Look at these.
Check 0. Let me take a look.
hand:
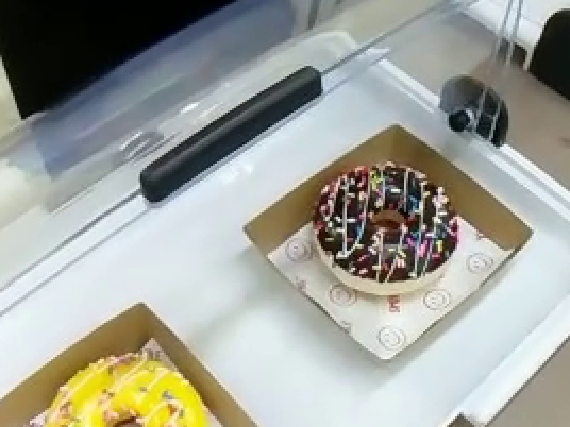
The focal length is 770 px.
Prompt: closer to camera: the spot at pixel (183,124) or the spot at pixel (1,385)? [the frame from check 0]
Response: The spot at pixel (183,124).

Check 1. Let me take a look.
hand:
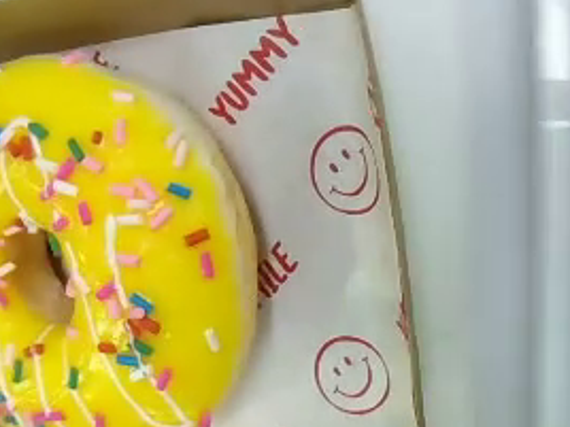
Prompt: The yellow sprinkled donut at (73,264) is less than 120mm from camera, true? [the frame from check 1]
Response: No.

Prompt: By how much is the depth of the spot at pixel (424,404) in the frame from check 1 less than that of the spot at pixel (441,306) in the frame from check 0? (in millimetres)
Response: 298mm.

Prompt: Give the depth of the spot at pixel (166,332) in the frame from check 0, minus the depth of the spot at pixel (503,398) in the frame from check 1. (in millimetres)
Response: 273mm.

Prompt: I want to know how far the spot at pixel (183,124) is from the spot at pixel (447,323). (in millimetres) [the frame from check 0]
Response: 227mm.

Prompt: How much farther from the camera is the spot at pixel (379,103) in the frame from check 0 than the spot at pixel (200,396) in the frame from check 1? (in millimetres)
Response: 414mm.

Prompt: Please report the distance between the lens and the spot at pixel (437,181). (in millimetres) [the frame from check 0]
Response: 528mm.

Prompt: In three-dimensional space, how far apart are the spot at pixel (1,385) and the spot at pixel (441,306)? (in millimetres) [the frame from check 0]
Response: 284mm.

